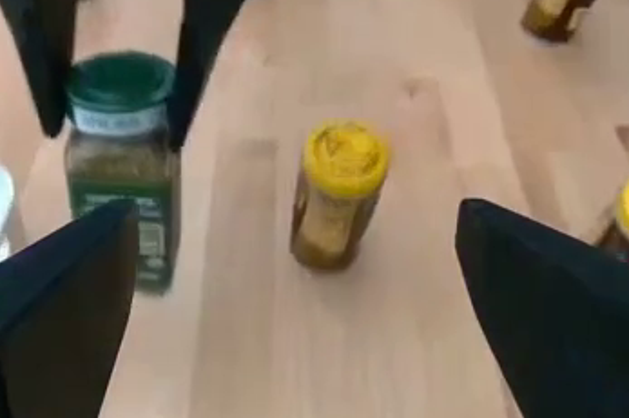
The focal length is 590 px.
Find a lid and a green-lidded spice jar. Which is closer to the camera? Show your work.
Lid: pixel (345, 152), depth ≈ 32.9 cm
Green-lidded spice jar: pixel (120, 158), depth ≈ 21.7 cm
Compare the depths: 21.7 < 32.9
Closer to the camera: green-lidded spice jar
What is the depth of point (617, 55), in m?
0.546
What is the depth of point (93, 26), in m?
0.559
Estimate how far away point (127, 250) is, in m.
0.096
